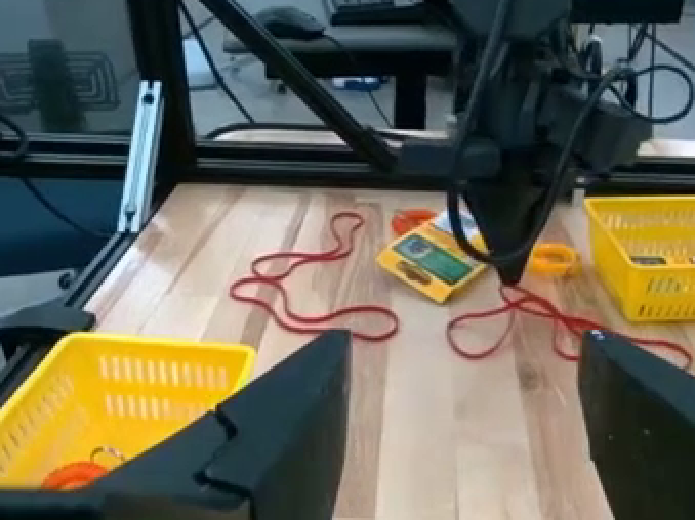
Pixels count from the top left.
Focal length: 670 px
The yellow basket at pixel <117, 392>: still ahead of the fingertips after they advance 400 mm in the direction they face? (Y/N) N.
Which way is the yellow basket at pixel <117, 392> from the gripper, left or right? Left.
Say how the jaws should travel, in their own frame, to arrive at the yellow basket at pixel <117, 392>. 176 mm to the left / 162 mm down / 234 mm forward.
